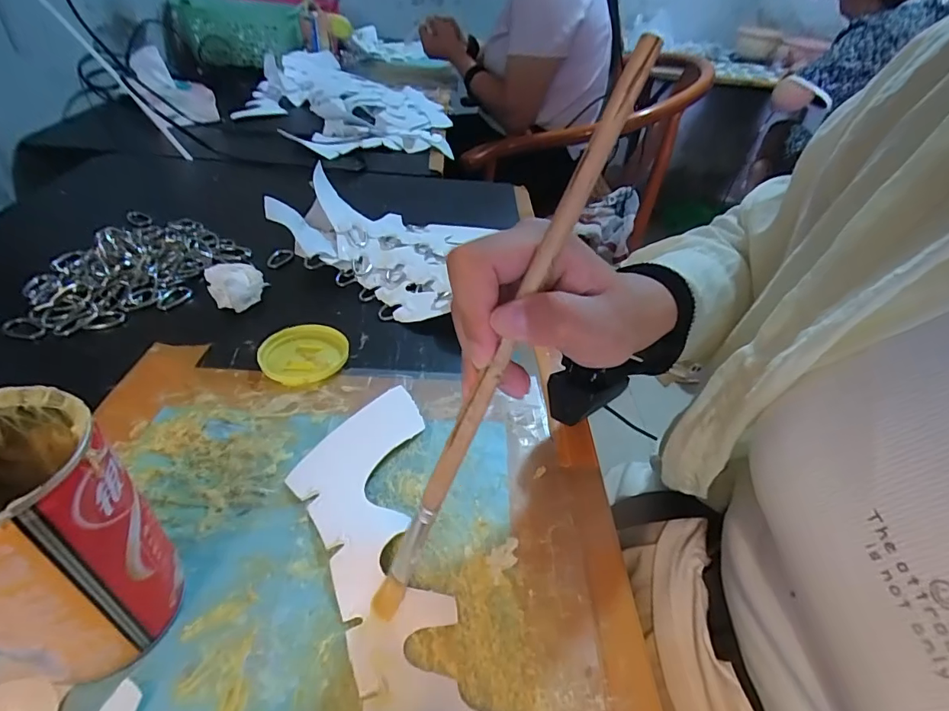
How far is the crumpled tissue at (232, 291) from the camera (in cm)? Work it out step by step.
Edge pixels: (207, 285), (267, 285)
Real size across the view: about 5.2 cm
Size in pixels = 267 - 207 = 60 px
Focal length: about 470 px
Distance = focal length * real size / size in pixels = 470 * 5.2 / 60 = 40.7 cm
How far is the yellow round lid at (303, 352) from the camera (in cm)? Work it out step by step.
Edge pixels: (258, 365), (349, 345)
Real size across the view: about 7.3 cm
Size in pixels = sqrt((349 - 258)^2 + (365 - 345)^2) = 93 px
Distance = focal length * real size / size in pixels = 470 * 7.3 / 93 = 36.9 cm
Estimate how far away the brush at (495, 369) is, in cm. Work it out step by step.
Edge pixels: (654, 36), (375, 619)
Real size across the view: about 27.4 cm
Size in pixels = sqrt((654 - 375)^2 + (619 - 36)^2) = 646 px
Distance = focal length * real size / size in pixels = 470 * 27.4 / 646 = 19.9 cm
